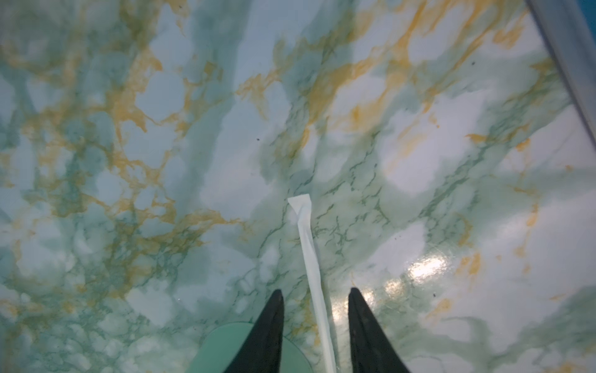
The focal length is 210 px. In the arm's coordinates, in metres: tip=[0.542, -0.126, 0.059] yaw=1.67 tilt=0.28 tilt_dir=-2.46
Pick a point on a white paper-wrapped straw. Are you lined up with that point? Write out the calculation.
White paper-wrapped straw: pixel (311, 251)
Going straight down, the gripper lands at: (320, 251)
Error right in the image ~ -0.006 m
Error up in the image ~ -0.001 m
Image right, in the arm's axes = (cos(yaw), sin(yaw)) = (cos(1.67), sin(1.67)) = (-0.099, 0.995)
Image up, in the arm's axes = (-sin(yaw), cos(yaw)) = (-0.995, -0.099)
Move = error right * image right + error up * image up = -0.006 * (-0.099, 0.995) + (-0.001) * (-0.995, -0.099) = (0.002, -0.006) m
Goal = tip + move = (0.542, -0.126) + (0.002, -0.006) = (0.544, -0.132) m
Distance to move = sqrt(0.002**2 + (-0.006)**2) = 0.006 m
Lined up (within 0.02 m)? 0.006 < 0.02, so yes
